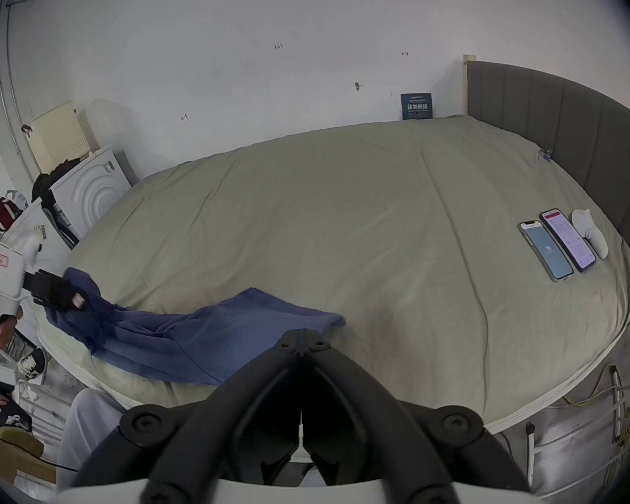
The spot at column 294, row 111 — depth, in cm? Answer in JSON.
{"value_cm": 100}
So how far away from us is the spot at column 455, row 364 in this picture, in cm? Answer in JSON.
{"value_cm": 21}
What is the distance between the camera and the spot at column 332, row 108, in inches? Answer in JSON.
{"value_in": 39}
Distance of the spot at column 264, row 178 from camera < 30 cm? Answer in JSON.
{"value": false}
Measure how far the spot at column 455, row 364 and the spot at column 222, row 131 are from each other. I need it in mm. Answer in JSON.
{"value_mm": 1355}
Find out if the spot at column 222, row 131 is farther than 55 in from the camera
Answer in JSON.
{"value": false}
